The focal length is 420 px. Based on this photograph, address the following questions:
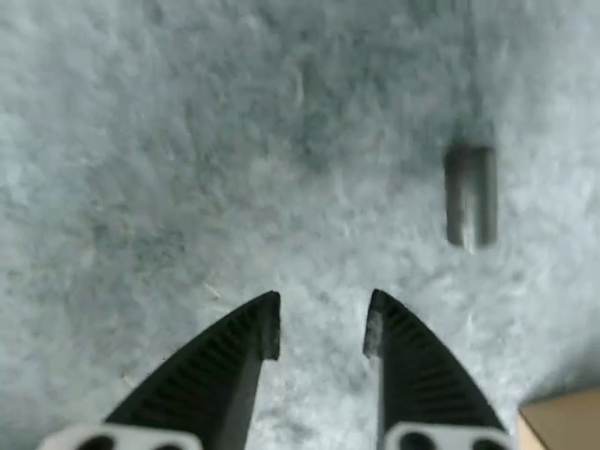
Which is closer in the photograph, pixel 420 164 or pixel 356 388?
pixel 420 164

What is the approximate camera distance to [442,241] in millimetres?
166

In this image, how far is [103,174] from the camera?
0.145m

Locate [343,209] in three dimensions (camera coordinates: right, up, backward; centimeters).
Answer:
(1.2, 0.6, -15.8)

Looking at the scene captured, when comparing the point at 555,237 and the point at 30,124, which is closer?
the point at 30,124

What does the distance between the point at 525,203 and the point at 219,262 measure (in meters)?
0.120

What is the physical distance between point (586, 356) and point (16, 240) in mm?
238

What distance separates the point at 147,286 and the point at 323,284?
66 millimetres

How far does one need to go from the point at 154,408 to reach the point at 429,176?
12.0 centimetres

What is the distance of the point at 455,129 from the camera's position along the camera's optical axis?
154mm

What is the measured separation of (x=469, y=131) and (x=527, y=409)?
0.131 metres

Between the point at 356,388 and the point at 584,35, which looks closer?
the point at 584,35

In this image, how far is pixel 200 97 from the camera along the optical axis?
14.1 centimetres

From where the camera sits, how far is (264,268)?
0.161m

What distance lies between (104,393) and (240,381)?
10.6cm

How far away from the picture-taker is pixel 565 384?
0.195 metres

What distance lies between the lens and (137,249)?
154mm

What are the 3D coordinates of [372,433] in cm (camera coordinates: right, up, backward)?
(2.7, -9.3, -19.0)

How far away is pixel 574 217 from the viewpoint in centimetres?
17.0

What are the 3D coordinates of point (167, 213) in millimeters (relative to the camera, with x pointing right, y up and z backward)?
(-51, 4, -151)

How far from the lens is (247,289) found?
0.163m
